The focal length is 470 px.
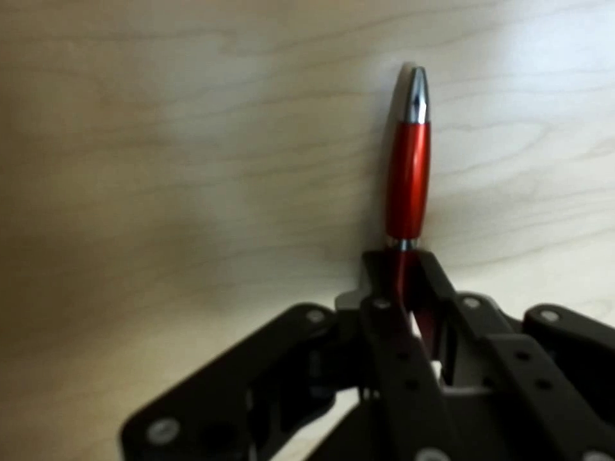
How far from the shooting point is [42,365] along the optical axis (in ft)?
0.59

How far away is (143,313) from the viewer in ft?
0.56

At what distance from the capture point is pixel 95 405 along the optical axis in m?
0.19

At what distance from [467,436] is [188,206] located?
4.30 inches

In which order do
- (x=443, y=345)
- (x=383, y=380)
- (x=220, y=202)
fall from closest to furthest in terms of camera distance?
(x=383, y=380) → (x=443, y=345) → (x=220, y=202)

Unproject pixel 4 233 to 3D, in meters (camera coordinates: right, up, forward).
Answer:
(-0.100, -0.001, 0.156)

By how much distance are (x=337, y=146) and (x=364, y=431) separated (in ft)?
0.30

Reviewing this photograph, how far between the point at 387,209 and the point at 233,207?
5.1cm

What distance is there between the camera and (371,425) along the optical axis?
8.6 centimetres

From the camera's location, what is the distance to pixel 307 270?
16.9cm

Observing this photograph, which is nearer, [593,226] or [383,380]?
[383,380]

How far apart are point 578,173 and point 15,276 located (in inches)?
7.72

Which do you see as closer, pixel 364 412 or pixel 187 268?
pixel 364 412

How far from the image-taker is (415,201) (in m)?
0.15

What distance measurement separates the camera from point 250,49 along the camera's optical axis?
13.7 centimetres

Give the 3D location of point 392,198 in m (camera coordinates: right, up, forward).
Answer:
(0.028, 0.010, 0.153)

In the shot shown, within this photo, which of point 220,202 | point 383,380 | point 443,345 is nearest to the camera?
point 383,380

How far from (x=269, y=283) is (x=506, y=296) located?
9.1 centimetres

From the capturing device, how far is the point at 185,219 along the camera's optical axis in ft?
0.52

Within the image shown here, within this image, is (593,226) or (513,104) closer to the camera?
(513,104)

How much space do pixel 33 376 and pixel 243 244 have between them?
99 mm

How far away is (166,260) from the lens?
0.16 m

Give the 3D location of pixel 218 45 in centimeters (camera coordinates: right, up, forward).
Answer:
(-2.6, 5.3, 13.6)
